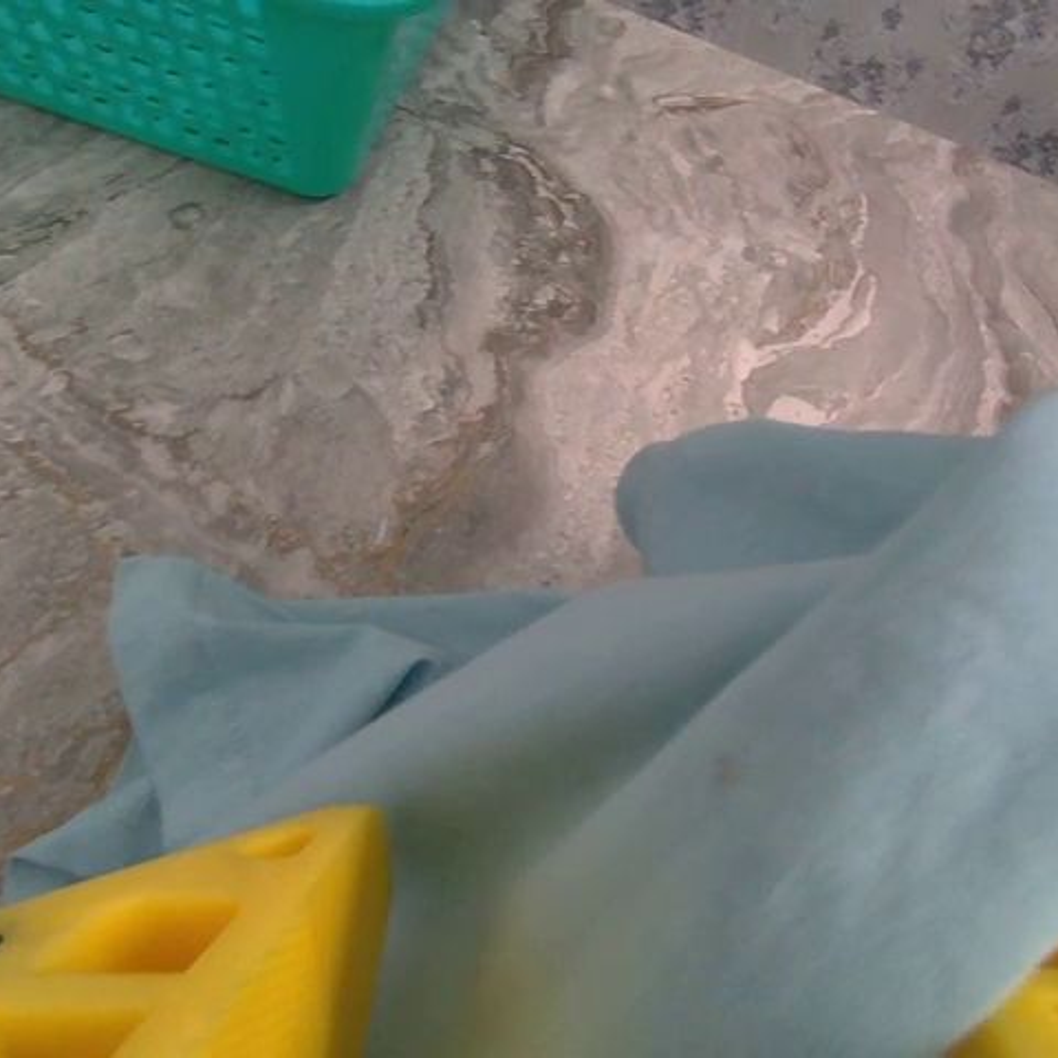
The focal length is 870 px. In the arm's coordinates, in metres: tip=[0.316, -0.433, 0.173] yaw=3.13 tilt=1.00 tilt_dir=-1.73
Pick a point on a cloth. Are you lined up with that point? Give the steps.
Cloth: at (869, 730)
Where the gripper would land, going straight down: (604, 855)
Gap right in the image: about 0.010 m
Gap up in the image: about 0.001 m
Image right, in the arm's axes = (cos(yaw), sin(yaw)) = (cos(3.13), sin(3.13)) = (-1.000, 0.012)
Image up, in the arm's axes = (-sin(yaw), cos(yaw)) = (-0.012, -1.000)
Move = gap right * image right + gap up * image up = 0.010 * (-1.000, 0.012) + 0.001 * (-0.012, -1.000) = (-0.010, -0.001) m
Target = tip + move = (0.316, -0.433) + (-0.010, -0.001) = (0.306, -0.434) m
Length of the move = sqrt((-0.010)^2 + (-0.001)^2) = 0.010 m
Lined up (within 0.02 m)? 0.010 < 0.02, so yes
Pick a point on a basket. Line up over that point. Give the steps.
Basket: at (166, 76)
Where the gripper would land, going straight down: (604, 855)
Gap right in the image: about -0.124 m
Gap up in the image: about 0.248 m
Image right, in the arm's axes = (cos(yaw), sin(yaw)) = (cos(3.13), sin(3.13)) = (-1.000, 0.012)
Image up, in the arm's axes = (-sin(yaw), cos(yaw)) = (-0.012, -1.000)
Move = gap right * image right + gap up * image up = -0.124 * (-1.000, 0.012) + 0.248 * (-0.012, -1.000) = (0.121, -0.249) m
Target = tip + move = (0.316, -0.433) + (0.121, -0.249) = (0.437, -0.682) m
Length of the move = sqrt(0.121^2 + (-0.249)^2) = 0.277 m
Lined up already (within 0.02 m)? 0.277 >= 0.02, so no
